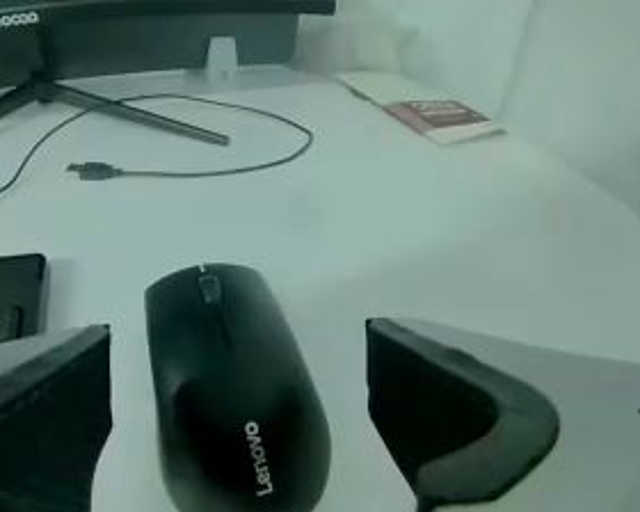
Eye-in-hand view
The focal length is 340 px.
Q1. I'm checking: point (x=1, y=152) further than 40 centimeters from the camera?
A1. No.

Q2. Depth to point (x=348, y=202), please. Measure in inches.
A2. 10.0 inches, roughly.

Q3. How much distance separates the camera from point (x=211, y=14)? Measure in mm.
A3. Roughly 233 millimeters.

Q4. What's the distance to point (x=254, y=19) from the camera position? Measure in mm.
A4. Looks like 344 millimeters.

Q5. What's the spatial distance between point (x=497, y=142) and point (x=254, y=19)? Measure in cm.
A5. Around 32.4 centimeters.

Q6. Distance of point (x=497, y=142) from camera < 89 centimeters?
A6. Yes.

